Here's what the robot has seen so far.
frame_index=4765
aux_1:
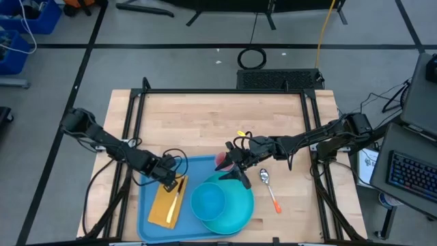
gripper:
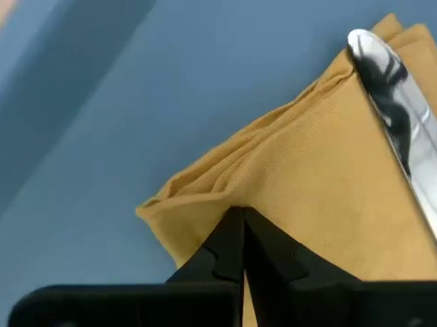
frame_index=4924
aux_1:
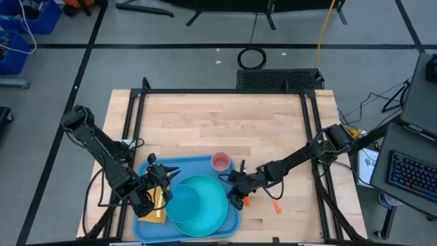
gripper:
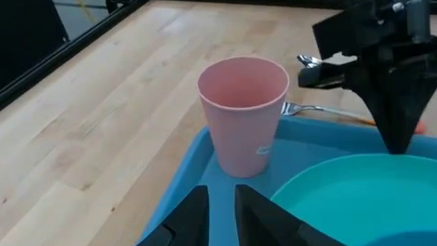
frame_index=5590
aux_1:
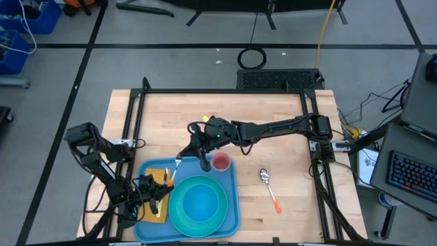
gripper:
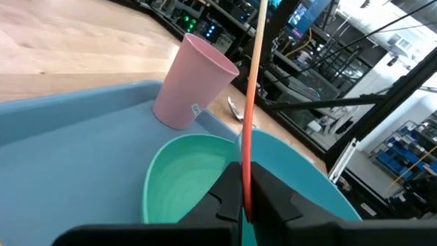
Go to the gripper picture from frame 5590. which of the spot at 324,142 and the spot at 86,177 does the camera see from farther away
The spot at 324,142.
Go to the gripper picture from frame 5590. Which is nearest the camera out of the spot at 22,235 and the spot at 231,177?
The spot at 231,177.
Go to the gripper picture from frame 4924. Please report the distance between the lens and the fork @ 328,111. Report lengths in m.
0.394 meters.
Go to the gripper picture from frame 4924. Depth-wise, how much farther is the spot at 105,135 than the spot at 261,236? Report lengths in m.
0.319 meters.
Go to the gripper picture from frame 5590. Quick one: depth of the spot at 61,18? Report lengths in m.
0.367 meters.
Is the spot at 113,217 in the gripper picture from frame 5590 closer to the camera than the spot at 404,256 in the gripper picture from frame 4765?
No.
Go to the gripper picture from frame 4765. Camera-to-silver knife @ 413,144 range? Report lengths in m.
0.110 meters.
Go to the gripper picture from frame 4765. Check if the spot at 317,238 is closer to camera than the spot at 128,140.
No.
